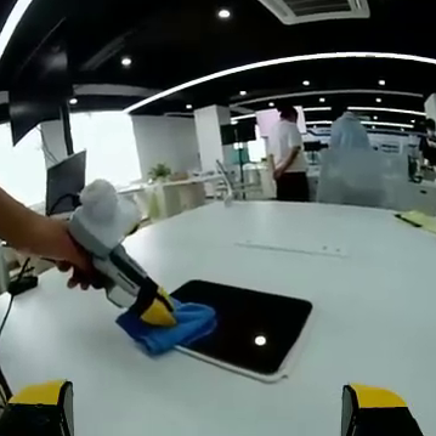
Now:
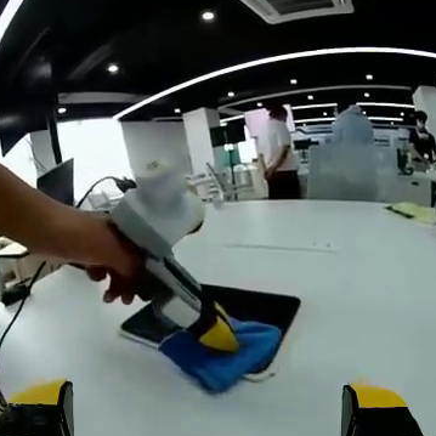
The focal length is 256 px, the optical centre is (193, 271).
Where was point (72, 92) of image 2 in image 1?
[85, 84]
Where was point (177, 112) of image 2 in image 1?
[189, 108]
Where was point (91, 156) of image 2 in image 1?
[102, 148]
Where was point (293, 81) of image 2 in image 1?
[306, 83]
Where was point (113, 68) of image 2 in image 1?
[126, 61]
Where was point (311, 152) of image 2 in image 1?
[322, 154]
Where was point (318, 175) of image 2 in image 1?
[327, 178]
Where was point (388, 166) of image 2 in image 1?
[397, 173]
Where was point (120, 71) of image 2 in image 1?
[133, 64]
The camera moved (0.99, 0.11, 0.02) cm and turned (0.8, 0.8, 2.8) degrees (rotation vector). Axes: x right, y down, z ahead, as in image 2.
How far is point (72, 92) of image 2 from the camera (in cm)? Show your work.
Match in image 1: (85, 84)
Lens distortion: too large to triangulate
Estimated depth ≈ 305.2 cm
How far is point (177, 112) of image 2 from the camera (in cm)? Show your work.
Match in image 1: (189, 108)
Lens distortion: too large to triangulate
Estimated depth ≈ 553.7 cm
